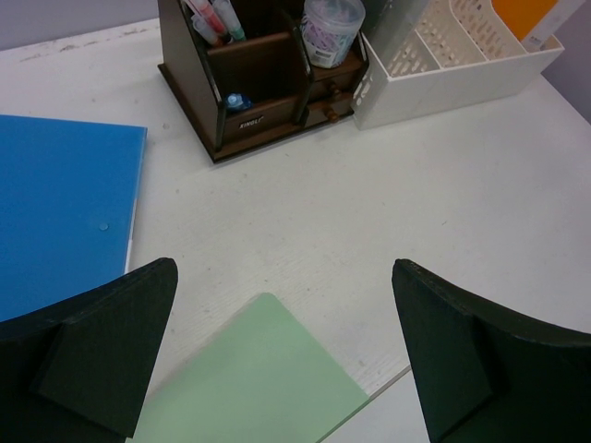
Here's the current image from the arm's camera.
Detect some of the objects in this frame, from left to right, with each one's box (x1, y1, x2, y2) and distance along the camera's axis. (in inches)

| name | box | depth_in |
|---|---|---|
| blue folder | [0, 115, 147, 321] | 13.2 |
| green mat | [127, 294, 368, 443] | 12.6 |
| dark wooden desk organizer | [159, 0, 368, 162] | 15.2 |
| white glue tube | [192, 14, 223, 47] | 11.9 |
| small blue object | [226, 93, 253, 112] | 13.1 |
| clear plastic jar | [301, 0, 366, 68] | 13.3 |
| white plastic basket | [353, 0, 563, 129] | 22.5 |

